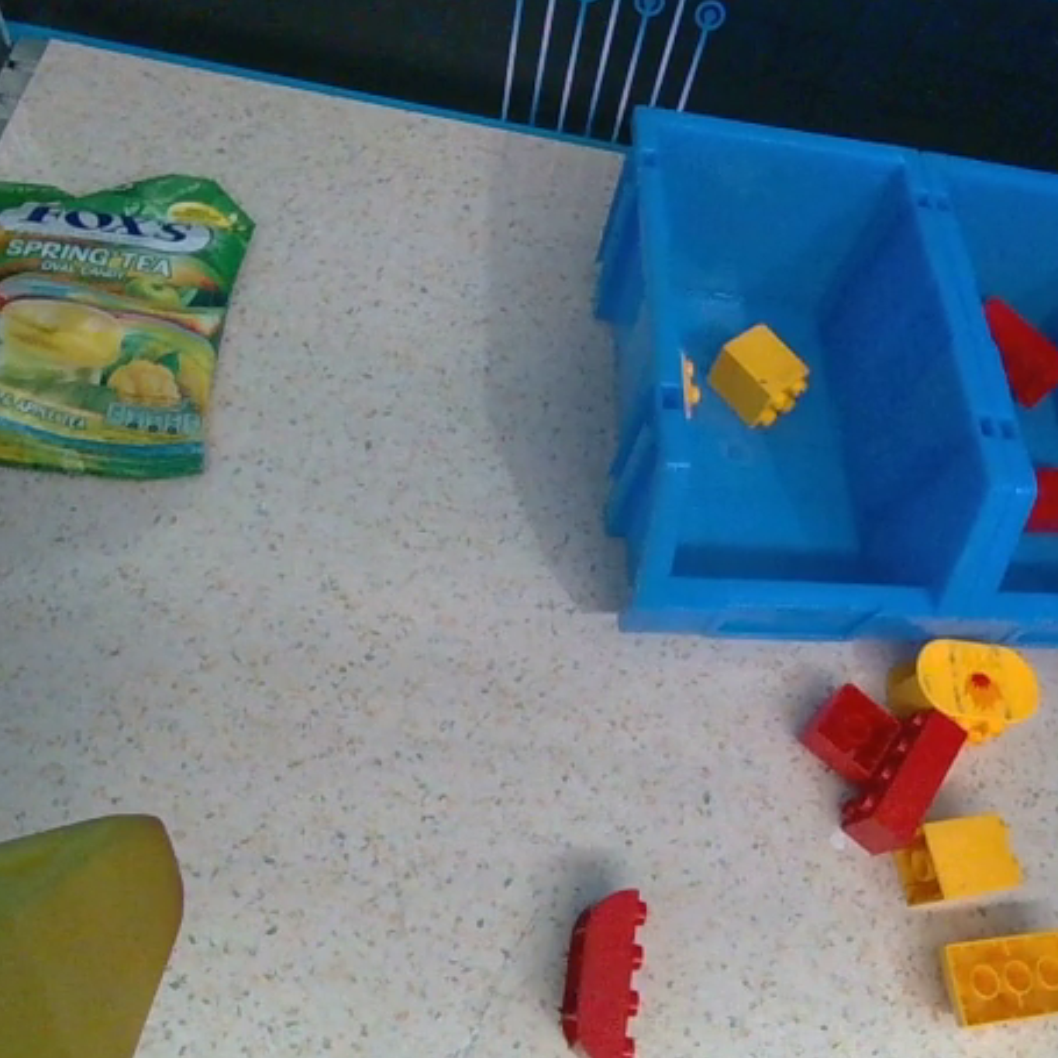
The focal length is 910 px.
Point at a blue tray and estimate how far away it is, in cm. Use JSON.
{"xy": [866, 515], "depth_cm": 47.4}
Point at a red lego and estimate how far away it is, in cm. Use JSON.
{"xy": [601, 1003], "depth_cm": 33.0}
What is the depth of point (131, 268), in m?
0.430
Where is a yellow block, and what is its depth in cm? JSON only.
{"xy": [761, 375], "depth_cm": 47.8}
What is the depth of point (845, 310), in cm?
50.9
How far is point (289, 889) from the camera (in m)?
0.352
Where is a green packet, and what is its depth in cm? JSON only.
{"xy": [63, 349], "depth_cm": 40.5}
